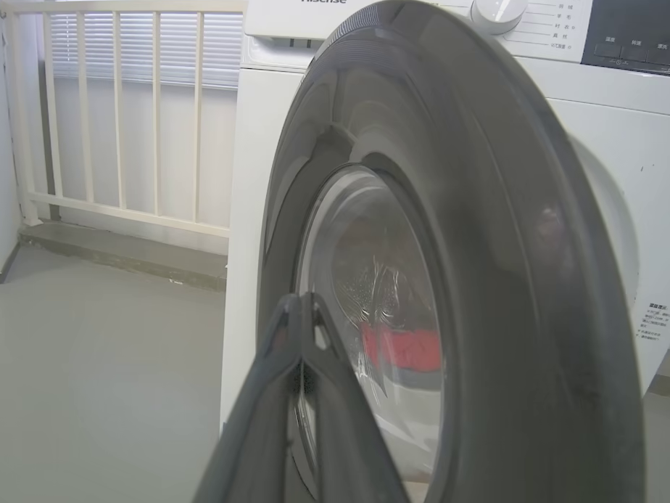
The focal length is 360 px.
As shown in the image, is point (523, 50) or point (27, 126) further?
point (27, 126)

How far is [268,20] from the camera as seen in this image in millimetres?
453

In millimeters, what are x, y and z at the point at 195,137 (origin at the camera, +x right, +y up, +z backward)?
(-550, 449, -1366)

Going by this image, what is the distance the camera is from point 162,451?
0.693m

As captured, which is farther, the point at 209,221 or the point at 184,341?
the point at 209,221

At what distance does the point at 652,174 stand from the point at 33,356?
1.377 meters

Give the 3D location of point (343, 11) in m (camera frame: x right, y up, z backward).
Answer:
(0.010, 0.290, -0.438)

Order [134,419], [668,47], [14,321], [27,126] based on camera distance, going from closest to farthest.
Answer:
[668,47] < [134,419] < [14,321] < [27,126]

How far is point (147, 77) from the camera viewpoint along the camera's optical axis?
1.328m

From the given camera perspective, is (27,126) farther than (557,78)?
Yes

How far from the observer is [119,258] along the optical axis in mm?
1461

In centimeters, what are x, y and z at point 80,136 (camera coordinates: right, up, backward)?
(-109.0, 49.7, -142.2)

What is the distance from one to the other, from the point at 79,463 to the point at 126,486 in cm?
12.3

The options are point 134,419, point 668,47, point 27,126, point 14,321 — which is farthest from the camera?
point 27,126

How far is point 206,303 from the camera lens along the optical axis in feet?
4.458

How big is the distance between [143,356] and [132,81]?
42.38 inches

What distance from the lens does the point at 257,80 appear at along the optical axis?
0.472 metres

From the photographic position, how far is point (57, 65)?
1348 mm

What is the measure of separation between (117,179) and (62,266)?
500 mm

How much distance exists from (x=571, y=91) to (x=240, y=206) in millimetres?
430

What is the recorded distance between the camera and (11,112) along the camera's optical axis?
1.380m

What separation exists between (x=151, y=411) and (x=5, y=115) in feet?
4.815

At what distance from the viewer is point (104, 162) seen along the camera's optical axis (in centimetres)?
144.5
